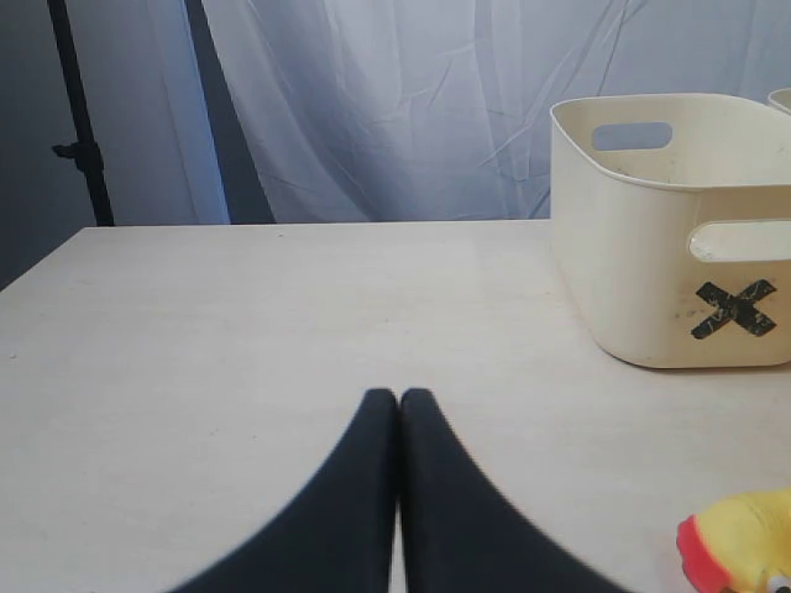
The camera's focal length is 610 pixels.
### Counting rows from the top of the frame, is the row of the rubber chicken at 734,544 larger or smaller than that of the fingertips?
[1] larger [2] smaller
1

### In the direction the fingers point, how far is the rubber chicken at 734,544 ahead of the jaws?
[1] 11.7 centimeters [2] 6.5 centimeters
1

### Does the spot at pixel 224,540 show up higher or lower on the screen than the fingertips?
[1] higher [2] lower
2

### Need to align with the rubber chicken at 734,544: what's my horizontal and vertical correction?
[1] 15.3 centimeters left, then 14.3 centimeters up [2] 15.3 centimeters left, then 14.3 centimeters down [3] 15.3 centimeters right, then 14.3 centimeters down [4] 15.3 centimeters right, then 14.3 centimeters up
3

